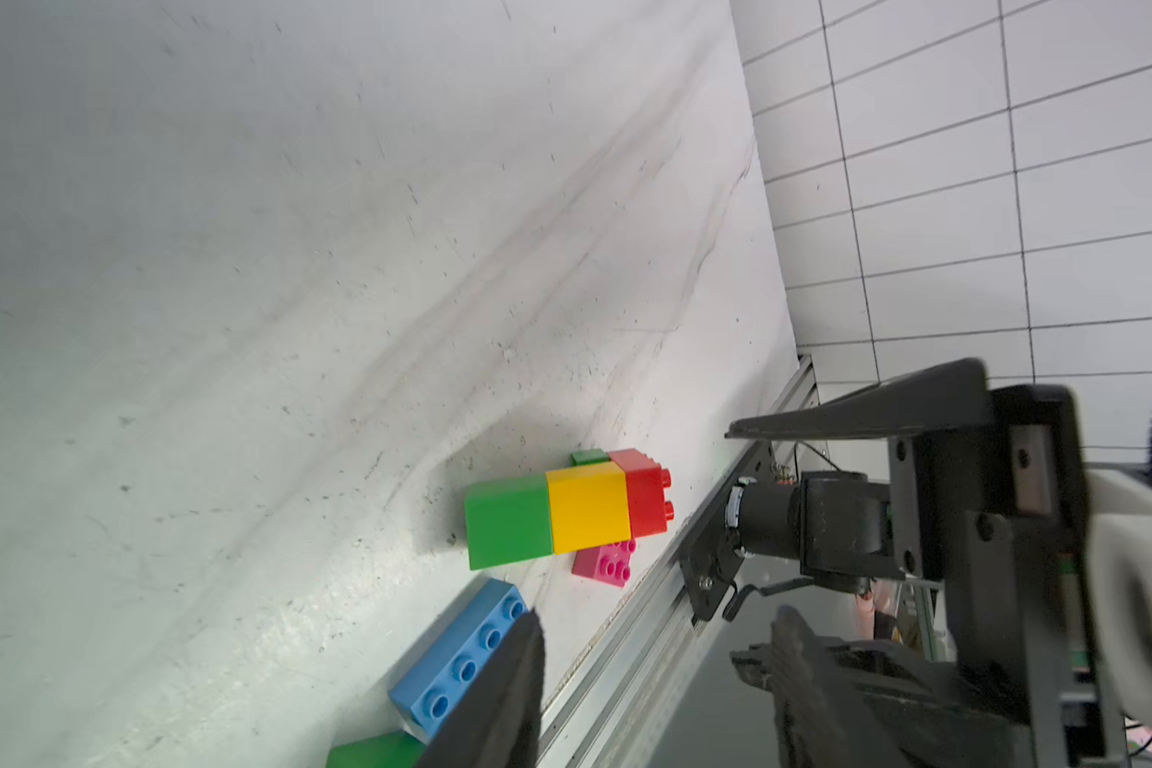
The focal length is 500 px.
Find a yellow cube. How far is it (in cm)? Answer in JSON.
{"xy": [590, 487], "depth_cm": 24.6}
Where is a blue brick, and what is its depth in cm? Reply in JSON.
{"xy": [427, 695], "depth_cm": 21.6}
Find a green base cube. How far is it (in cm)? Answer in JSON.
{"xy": [362, 757], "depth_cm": 19.6}
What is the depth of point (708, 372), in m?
0.49
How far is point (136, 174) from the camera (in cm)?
16.7
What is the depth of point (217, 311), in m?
0.18
